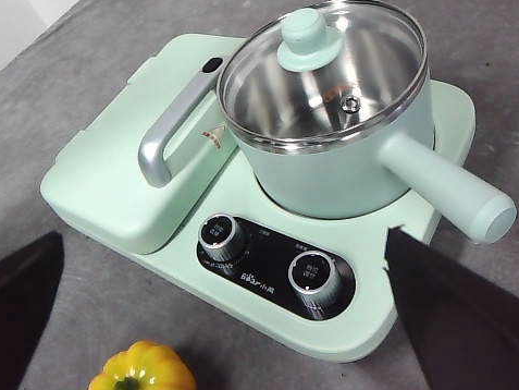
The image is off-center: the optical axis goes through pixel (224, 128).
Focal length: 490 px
Work out the vector from the gripper's fingertips to the yellow pumpkin, giving x, y, z in millimeters along the camera axes x right, y down, z forward.
Answer: -53, 142, 231
Starting at the gripper's fingertips, how far do you go along each camera axis (x right, y down, z forward) to get to the lid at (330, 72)? Answer in millimeters as x, y, z.
Answer: 79, -72, 246
